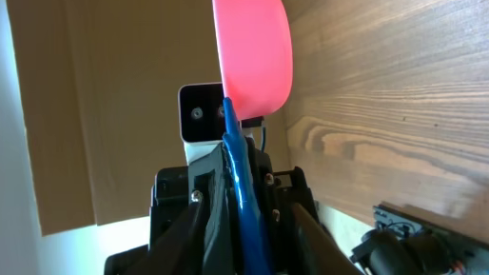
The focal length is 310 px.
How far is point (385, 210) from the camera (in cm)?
60.0
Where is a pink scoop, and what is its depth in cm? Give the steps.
Pixel: (252, 27)
Endpoints: (218, 51), (290, 42)
Size in pixels = √((290 − 218)² + (51 − 42)²) = 73 px
Real size ≈ 3.2 cm
Distance = focal length × real size / size in pixels = 310 × 3.2 / 73 = 13.6 cm
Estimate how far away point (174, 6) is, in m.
0.931
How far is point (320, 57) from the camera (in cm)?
77.9
